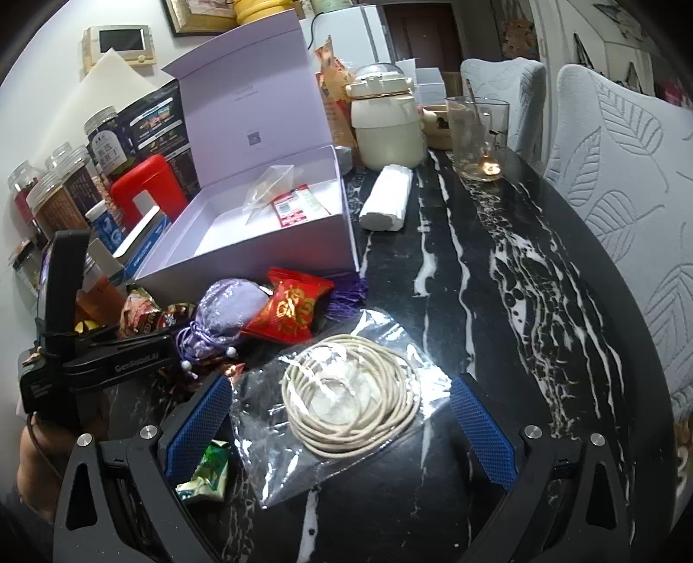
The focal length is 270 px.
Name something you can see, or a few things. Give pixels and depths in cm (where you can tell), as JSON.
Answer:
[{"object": "bagged cord coil", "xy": [351, 394]}, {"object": "black marble table", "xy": [498, 303], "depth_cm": 17.1}]

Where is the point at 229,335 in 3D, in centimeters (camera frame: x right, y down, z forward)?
(-8.1, 2.9, 18.0)

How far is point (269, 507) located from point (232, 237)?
306 mm

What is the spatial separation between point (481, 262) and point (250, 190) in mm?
312

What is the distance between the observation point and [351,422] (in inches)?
4.95

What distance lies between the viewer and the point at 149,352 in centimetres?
14.4

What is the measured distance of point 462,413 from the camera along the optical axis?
0.096m

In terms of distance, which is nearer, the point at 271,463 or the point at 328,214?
the point at 271,463

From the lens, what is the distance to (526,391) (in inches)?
4.87

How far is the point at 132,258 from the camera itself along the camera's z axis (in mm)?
221

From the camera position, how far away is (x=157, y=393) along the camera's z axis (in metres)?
0.184

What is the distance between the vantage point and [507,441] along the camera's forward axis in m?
0.062

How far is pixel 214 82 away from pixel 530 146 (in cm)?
58.6

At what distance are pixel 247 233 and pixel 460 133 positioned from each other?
0.991ft

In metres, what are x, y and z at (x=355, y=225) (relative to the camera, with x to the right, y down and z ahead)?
(0.015, -0.075, 0.277)

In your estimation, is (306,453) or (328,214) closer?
(306,453)

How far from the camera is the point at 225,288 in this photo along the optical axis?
20.0 cm

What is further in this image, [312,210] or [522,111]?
[522,111]
